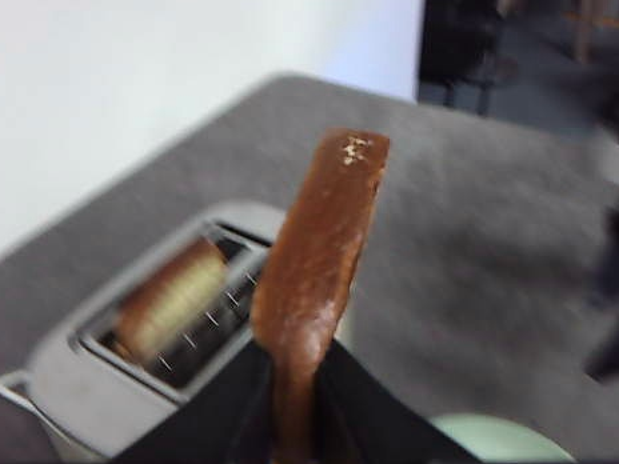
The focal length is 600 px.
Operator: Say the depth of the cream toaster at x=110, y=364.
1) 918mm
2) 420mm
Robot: 2) 420mm
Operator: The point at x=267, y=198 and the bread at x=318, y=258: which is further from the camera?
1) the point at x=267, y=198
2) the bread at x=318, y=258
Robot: 1) the point at x=267, y=198
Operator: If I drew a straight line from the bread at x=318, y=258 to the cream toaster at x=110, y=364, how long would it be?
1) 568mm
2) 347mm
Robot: 2) 347mm
